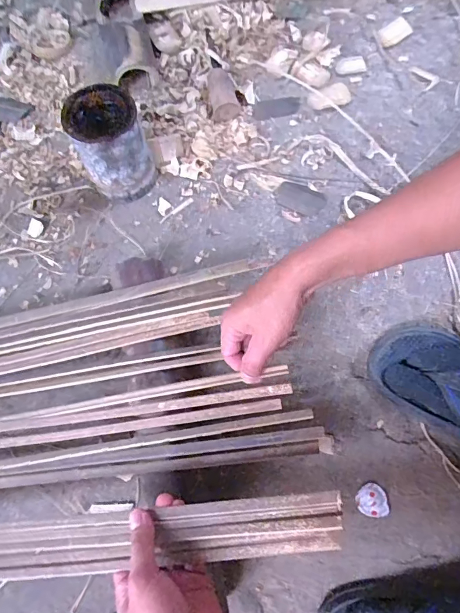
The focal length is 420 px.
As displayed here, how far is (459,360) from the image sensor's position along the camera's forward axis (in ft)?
1.741

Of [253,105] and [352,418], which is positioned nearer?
[352,418]

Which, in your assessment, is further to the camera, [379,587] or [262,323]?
[379,587]

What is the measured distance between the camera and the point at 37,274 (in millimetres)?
641

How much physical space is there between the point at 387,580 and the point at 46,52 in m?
0.959

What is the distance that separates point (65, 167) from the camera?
0.687 m

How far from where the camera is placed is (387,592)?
478mm

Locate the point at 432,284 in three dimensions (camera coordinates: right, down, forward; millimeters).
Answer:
(286, -32, 599)

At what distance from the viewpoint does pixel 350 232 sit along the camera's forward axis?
1.221ft

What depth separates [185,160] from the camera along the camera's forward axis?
680mm

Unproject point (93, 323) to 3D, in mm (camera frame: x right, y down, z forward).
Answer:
(-171, 21, 533)

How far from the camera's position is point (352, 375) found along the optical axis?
1.879ft

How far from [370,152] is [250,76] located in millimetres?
253

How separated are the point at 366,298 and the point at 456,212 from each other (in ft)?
0.842

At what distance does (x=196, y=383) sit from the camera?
45.6 centimetres

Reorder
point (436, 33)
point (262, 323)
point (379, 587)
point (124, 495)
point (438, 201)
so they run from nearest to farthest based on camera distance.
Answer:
point (438, 201) → point (262, 323) → point (379, 587) → point (124, 495) → point (436, 33)

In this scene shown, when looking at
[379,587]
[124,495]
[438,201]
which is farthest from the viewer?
[124,495]

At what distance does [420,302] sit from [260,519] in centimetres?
37.5

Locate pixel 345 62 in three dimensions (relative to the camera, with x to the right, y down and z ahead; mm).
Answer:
(200, -424, 736)

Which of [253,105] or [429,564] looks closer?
[429,564]

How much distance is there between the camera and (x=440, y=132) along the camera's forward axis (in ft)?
2.230

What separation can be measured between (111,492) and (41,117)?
2.016 feet

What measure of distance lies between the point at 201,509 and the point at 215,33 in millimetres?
755
